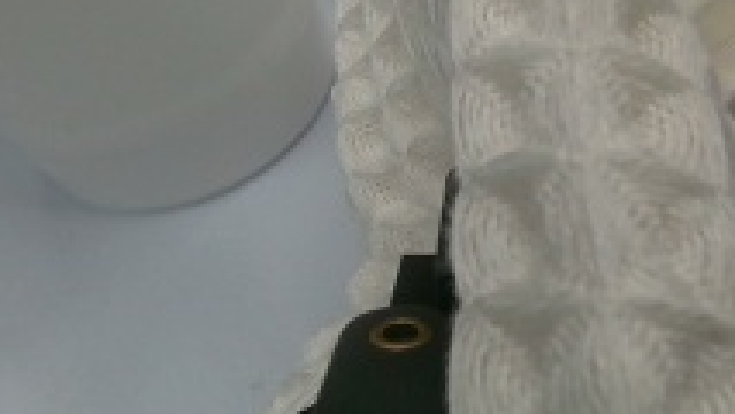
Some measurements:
Prompt: i need the depth for the cloth at pixel <591, 191>
Report lengths in centimetres.
Response: Around 6.6 centimeters

Prompt: i need the depth for point <560, 5>
Report lengths in centimetres.
Response: Around 7.5 centimeters

Prompt: i need the depth for point <716, 260>
Report lengths in centimetres.
Response: Around 6.3 centimeters

Prompt: i need the depth for point <522, 336>
Report lengths in centimetres.
Response: Around 6.4 centimeters

